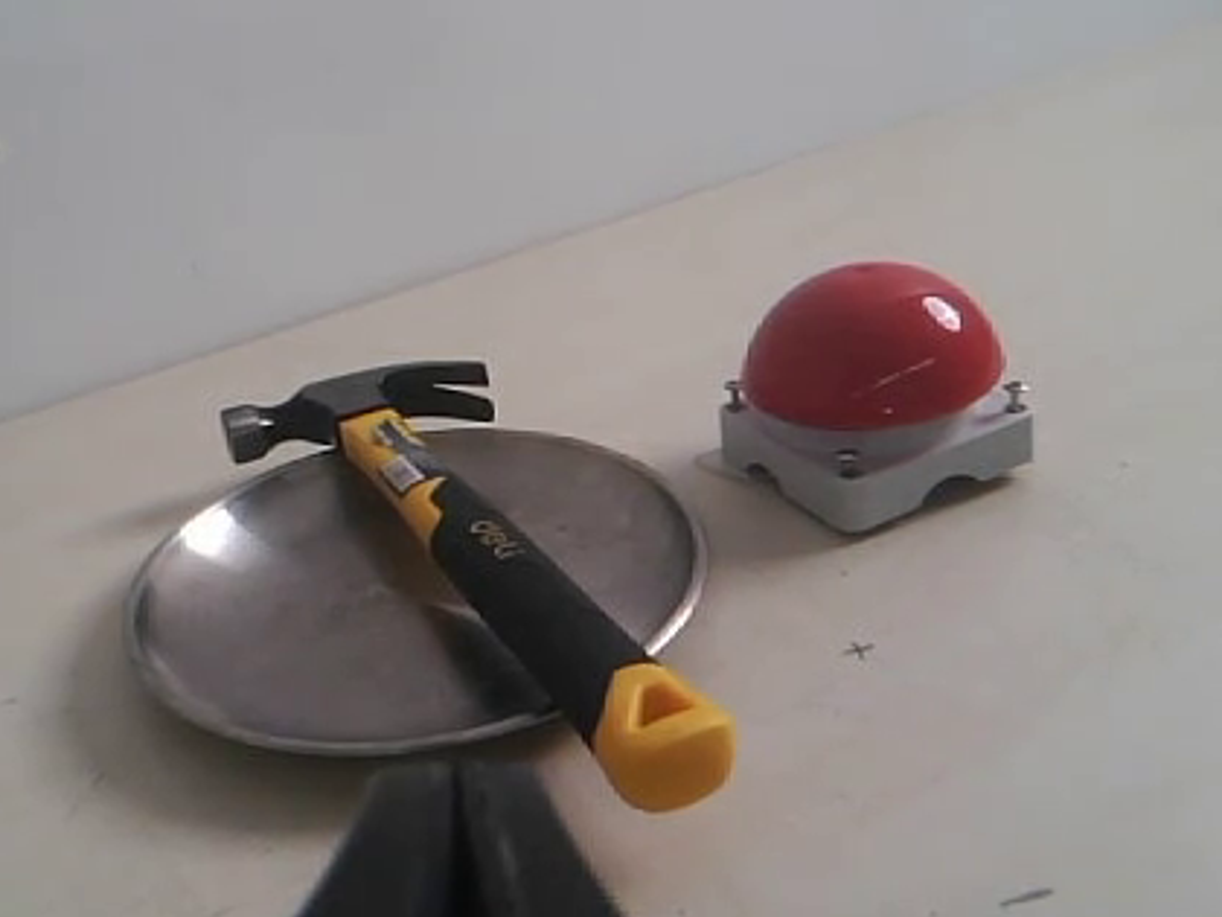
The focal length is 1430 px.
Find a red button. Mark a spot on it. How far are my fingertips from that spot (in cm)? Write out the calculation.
Where the fingertips would meet: pixel (471, 870), depth ≈ 12.0 cm
Red button: pixel (874, 347), depth ≈ 50.6 cm
Ahead = object depth - fingertip depth = 50.6 - 12.0 = 38.6 cm
Right of the fingertips ≈ 14.7 cm
Down from the fingertips ≈ -8.2 cm
Total distance = √(ahead² + right² + down²) = √(38.6² + 14.7² + (-8.2)²) = 42.1 cm
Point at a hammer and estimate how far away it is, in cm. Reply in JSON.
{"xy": [661, 740], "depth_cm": 35.8}
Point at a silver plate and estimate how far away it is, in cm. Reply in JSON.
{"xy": [292, 624], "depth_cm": 50.7}
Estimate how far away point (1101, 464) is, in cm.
53.4
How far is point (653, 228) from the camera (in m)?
0.813
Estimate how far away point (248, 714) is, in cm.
45.8
